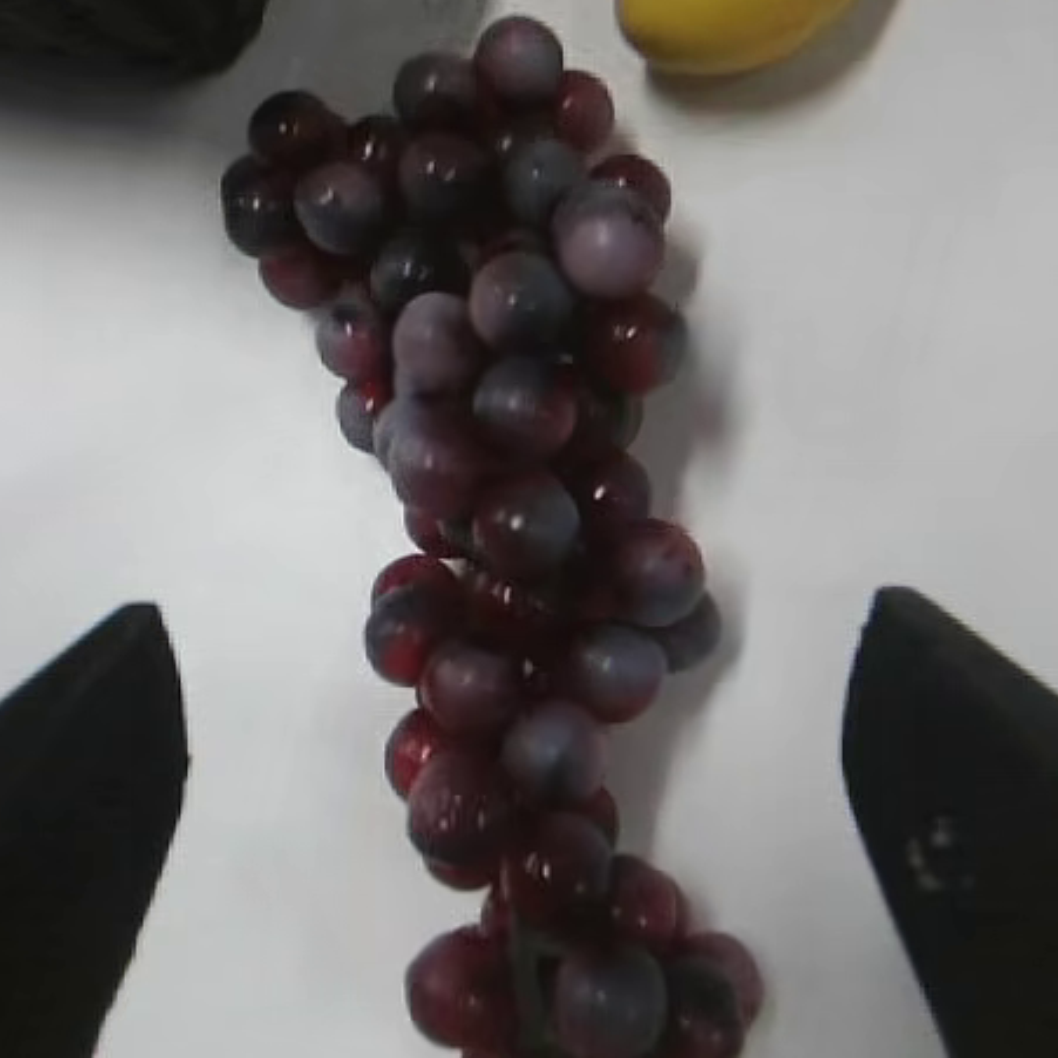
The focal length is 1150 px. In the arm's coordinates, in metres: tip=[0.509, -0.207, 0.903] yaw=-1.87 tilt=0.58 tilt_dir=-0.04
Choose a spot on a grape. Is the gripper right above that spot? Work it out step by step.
Grape: at (503, 521)
Spot straight below the gripper: (594, 655)
Error right in the image ≈ -0.013 m
Error up in the image ≈ 0.023 m
Image right, in the arm's axes = (cos(yaw), sin(yaw)) = (cos(-1.87), sin(-1.87)) = (-0.295, -0.956)
Image up, in the arm's axes = (-sin(yaw), cos(yaw)) = (0.956, -0.295)
Move = error right × image right + error up × image up = -0.013 × (-0.295, -0.956) + 0.023 × (0.956, -0.295) = (0.026, 0.006) m
Goal = tip + move = (0.509, -0.207) + (0.026, 0.006) = (0.535, -0.201) m
Distance to move = √(0.026² + 0.006²) = 0.027 m
Lined up (within 0.02 m)? 0.027 ≥ 0.02, so no
